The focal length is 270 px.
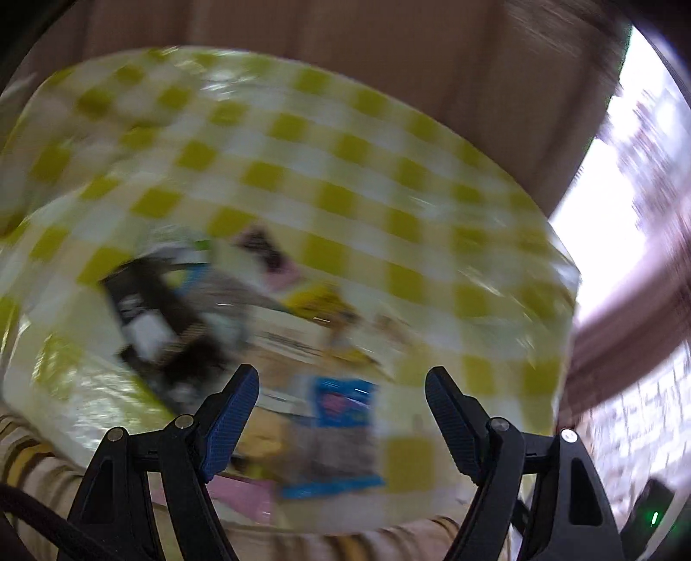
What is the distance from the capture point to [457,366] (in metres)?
0.292

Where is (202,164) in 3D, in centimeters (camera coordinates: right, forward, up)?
(-20.1, 31.6, 19.3)

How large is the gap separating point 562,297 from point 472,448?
13.75 inches

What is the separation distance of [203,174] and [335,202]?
0.198 meters

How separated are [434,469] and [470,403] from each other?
191mm

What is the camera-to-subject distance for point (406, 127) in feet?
1.340

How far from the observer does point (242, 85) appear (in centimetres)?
34.0

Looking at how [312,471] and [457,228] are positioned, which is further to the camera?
[457,228]

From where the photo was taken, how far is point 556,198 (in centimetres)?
35.7

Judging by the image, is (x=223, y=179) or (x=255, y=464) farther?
(x=223, y=179)

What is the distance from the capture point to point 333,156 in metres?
0.386

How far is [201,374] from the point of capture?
0.172 meters

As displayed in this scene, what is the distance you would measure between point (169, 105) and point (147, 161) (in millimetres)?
126

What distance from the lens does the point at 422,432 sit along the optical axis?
0.754ft

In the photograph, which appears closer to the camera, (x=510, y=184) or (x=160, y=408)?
(x=160, y=408)

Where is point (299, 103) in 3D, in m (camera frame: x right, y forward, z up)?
(-0.071, 0.367, 0.332)

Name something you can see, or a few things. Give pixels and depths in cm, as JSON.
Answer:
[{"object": "checked worktop", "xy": [345, 172], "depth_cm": 38.9}]

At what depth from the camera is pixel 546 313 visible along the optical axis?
0.293 metres
